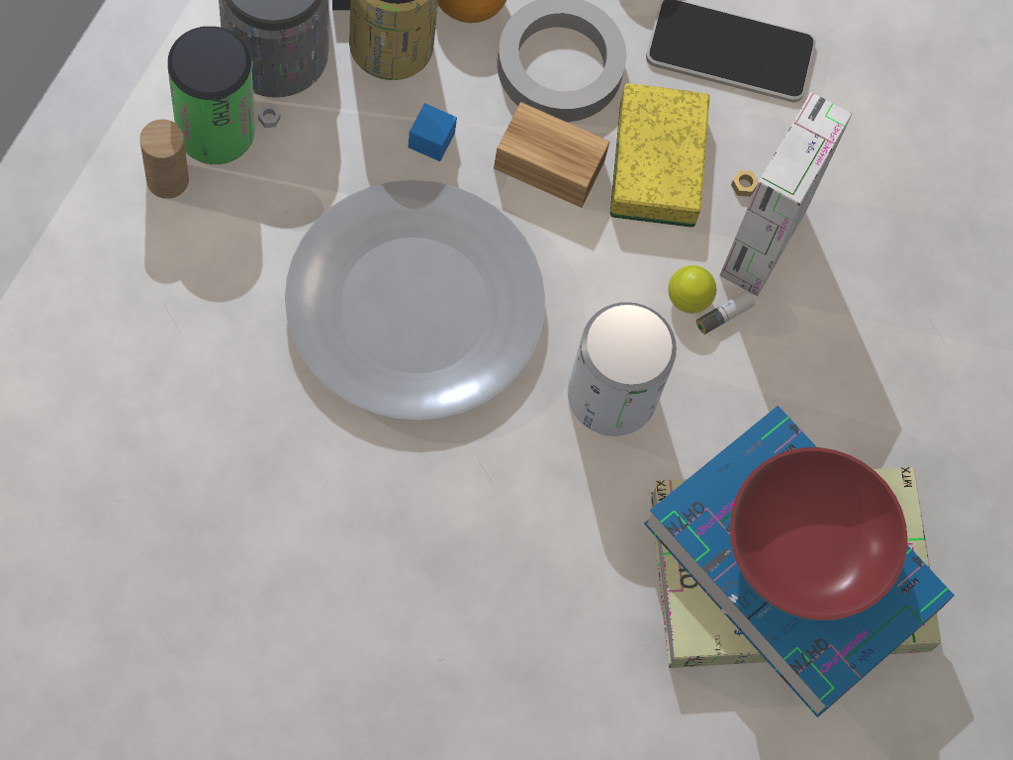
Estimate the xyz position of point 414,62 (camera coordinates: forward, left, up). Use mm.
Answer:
(1883, 77, 268)

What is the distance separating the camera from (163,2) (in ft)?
6.286

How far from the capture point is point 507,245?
184.2cm

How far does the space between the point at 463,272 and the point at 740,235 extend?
232 millimetres

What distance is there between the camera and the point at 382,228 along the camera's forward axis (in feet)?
6.058

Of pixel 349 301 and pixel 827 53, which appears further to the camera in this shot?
pixel 827 53

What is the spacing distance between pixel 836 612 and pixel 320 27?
628mm

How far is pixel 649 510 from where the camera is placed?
178.5cm

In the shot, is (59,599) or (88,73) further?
(88,73)

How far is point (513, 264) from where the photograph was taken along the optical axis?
1.838 metres

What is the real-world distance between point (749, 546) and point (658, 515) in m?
0.074

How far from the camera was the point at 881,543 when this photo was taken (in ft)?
5.583

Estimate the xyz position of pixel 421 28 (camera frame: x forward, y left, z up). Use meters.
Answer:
(1.834, 0.070, 0.289)

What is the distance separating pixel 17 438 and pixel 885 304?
0.721m

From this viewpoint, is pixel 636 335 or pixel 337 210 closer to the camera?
pixel 636 335

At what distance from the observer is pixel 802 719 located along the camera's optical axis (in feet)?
5.685

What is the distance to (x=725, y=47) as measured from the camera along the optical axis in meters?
1.934
